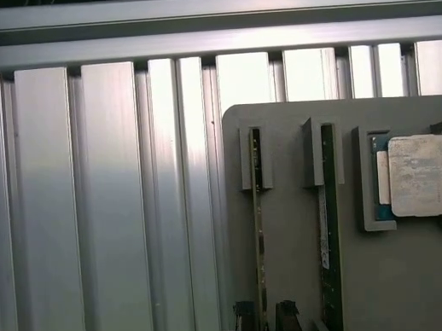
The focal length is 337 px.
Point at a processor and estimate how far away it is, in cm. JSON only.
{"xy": [425, 177], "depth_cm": 17.6}
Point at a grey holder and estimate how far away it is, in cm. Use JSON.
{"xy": [397, 278], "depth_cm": 18.8}
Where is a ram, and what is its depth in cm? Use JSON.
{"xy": [261, 236], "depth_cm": 18.3}
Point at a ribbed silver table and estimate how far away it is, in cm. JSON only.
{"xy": [98, 201], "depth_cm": 19.5}
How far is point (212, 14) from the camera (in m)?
0.197
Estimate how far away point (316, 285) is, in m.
0.188
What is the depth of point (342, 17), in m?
0.201
